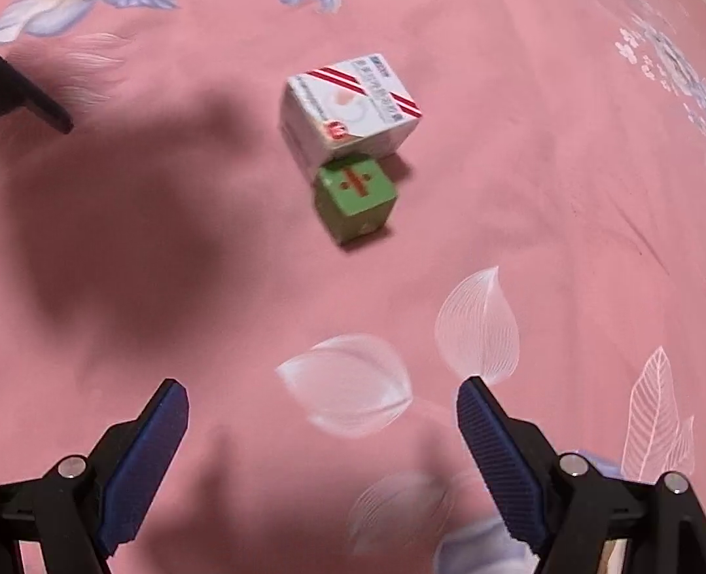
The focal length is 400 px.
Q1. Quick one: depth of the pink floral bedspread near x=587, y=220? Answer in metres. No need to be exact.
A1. 0.23 metres.

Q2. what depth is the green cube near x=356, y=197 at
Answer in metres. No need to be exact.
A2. 0.18 metres.

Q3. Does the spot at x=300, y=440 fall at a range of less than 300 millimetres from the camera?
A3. Yes.

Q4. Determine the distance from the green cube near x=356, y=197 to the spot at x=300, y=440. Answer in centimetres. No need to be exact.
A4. 11 centimetres.

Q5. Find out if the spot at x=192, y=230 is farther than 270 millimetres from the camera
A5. No.

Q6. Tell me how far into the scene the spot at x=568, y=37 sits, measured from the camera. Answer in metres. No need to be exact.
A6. 0.30 metres.

